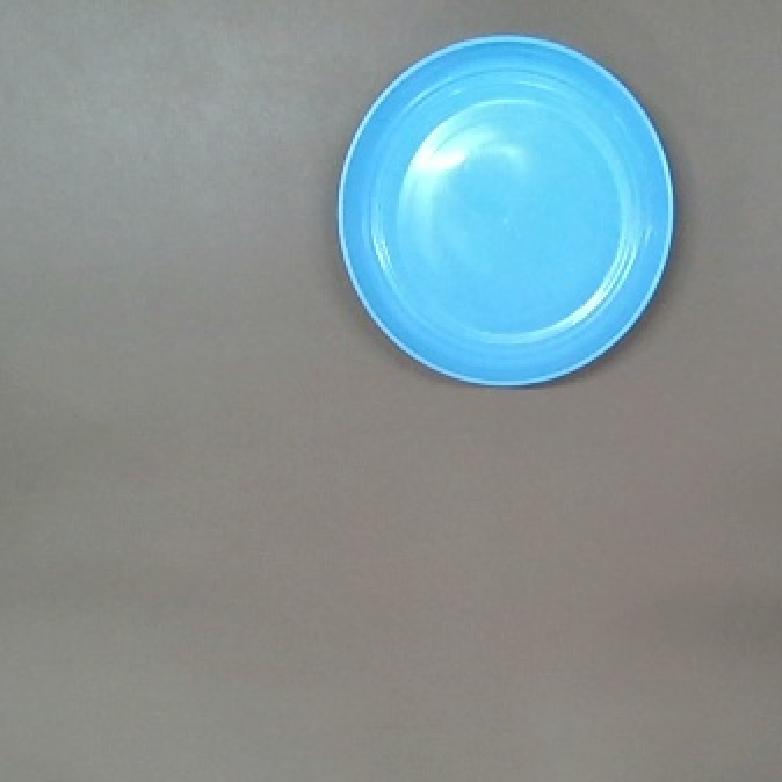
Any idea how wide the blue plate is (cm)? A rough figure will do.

20

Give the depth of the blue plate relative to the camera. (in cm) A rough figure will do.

55

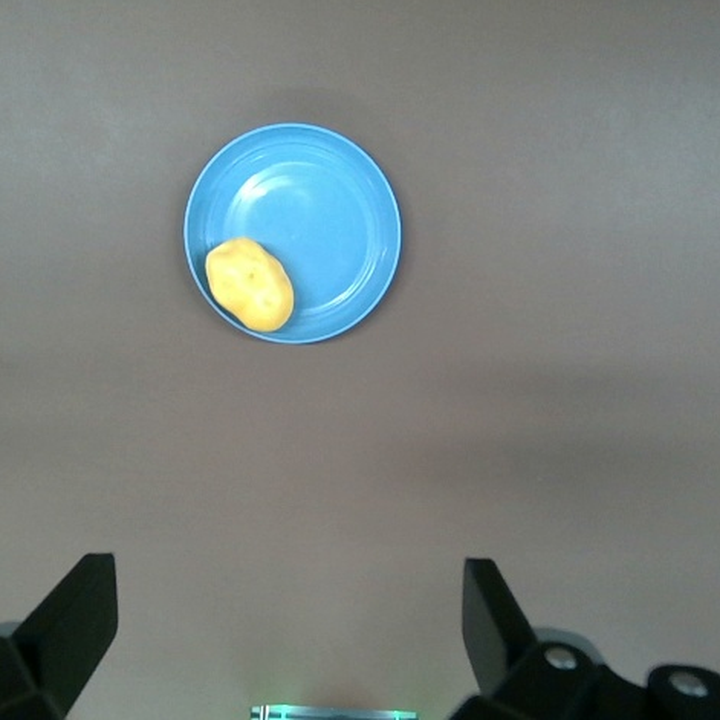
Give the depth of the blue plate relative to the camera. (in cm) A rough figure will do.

55

